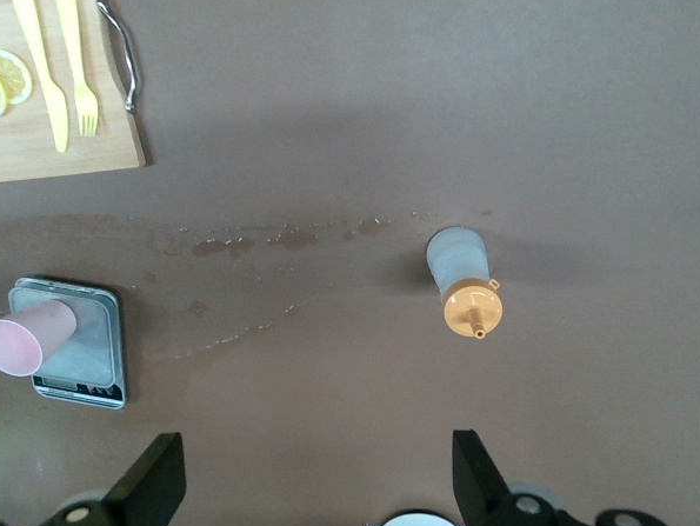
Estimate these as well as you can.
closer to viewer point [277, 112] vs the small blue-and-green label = Not in frame.
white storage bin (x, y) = White storage bin not visible.
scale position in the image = [86, 363]
